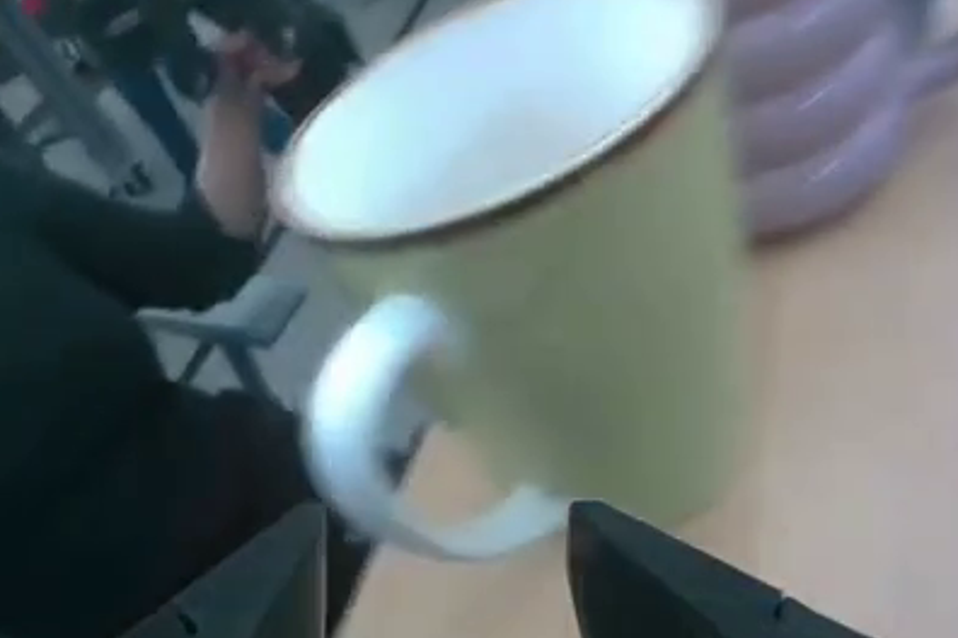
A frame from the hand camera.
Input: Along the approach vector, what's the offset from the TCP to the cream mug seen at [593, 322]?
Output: about 5.6 centimetres
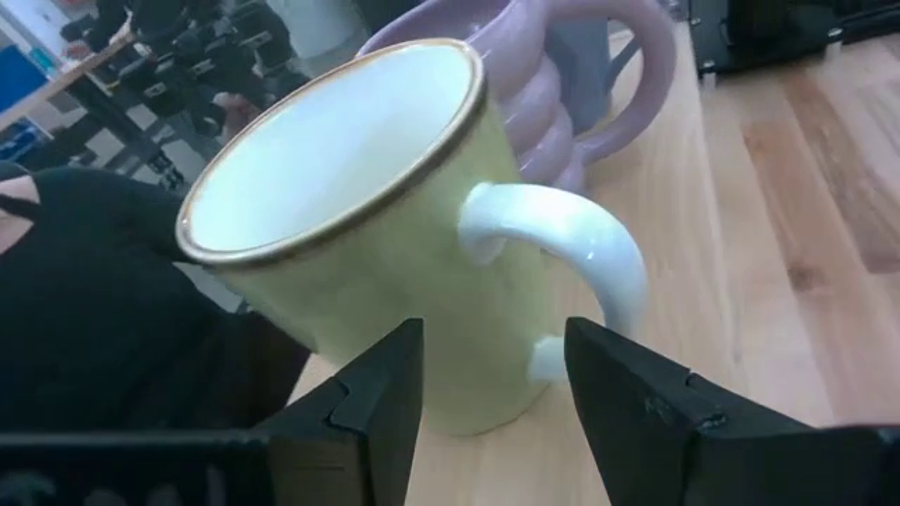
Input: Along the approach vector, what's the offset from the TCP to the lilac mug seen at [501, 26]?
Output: about 10.0 centimetres
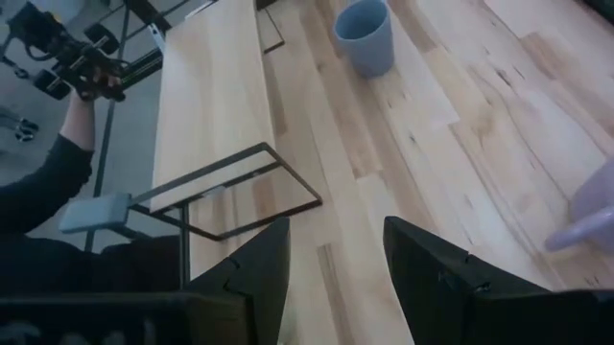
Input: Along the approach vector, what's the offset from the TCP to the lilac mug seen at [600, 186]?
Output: about 17.4 centimetres
